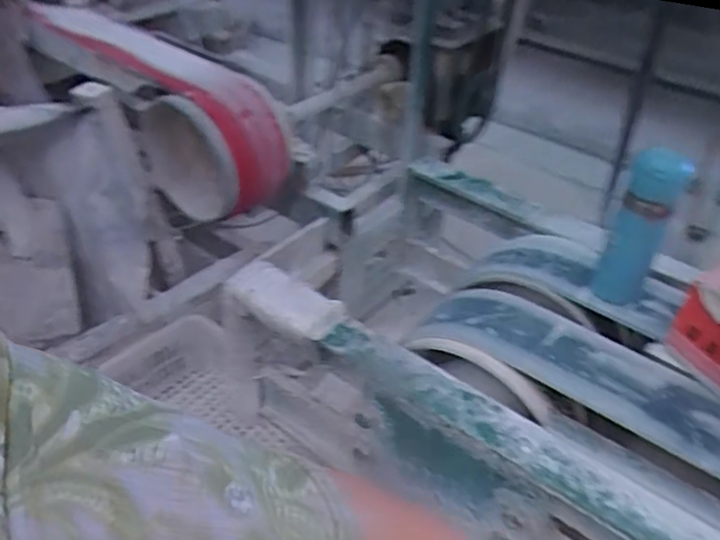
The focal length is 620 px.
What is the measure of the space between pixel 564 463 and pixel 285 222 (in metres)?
1.167

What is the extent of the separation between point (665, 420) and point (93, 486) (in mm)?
676

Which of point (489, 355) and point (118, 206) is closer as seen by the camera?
point (489, 355)

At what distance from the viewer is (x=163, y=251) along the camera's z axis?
5.032 feet

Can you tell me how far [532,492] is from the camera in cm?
66.5

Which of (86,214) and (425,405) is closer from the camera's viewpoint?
(425,405)

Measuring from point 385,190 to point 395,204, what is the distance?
196 mm

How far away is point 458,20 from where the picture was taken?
5.253 ft

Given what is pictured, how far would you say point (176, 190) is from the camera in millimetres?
1451

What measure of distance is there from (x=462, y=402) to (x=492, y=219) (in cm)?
50.1

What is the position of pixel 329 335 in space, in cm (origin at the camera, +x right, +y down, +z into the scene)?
(-3.8, 8.2, 78.9)

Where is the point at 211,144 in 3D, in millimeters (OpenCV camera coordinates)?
(-298, -251, 1257)

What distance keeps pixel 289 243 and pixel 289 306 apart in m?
0.732

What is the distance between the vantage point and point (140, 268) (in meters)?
1.409

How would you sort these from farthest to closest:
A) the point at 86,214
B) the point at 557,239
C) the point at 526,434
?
the point at 86,214 → the point at 557,239 → the point at 526,434

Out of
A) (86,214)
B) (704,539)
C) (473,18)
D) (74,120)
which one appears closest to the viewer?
(704,539)

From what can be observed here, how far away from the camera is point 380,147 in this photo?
6.811ft

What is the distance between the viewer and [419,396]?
725mm

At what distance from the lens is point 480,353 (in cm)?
76.9

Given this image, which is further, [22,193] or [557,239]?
[22,193]

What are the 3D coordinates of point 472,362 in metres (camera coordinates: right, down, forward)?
(0.139, 0.115, 0.770)

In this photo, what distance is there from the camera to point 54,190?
138.3cm

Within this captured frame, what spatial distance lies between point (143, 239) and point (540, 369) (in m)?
0.942
